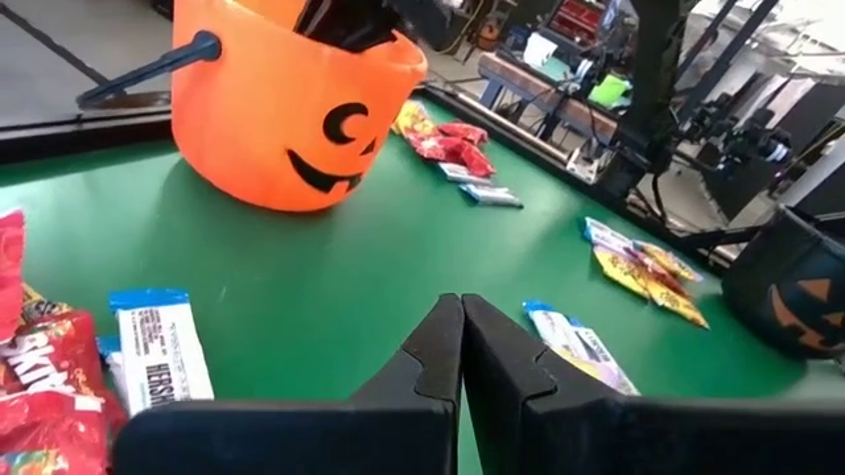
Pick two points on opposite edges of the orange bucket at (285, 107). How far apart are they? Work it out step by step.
Real size ≈ 14.7 cm
Edge pixels: (174, 101), (399, 109)
Apparent size = √((399 − 174)² + (109 − 101)²) = 225 px
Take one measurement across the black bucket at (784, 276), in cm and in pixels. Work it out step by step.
Real size ≈ 17.5 cm
Edge pixels: (783, 207), (783, 352)
Apparent size = 352 − 207 = 145 px
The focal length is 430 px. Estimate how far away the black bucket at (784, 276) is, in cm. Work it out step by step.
Distance from the camera = focal length × real size ÷ apparent size = 430 × 17.5 ÷ 145 = 51.9 cm
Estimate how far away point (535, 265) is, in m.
0.43
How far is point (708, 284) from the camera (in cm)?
59.6
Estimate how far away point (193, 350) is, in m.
0.19
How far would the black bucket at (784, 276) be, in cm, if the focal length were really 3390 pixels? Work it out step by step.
Distance from the camera = focal length × real size ÷ apparent size = 3390 × 17.5 ÷ 145 = 409.1 cm
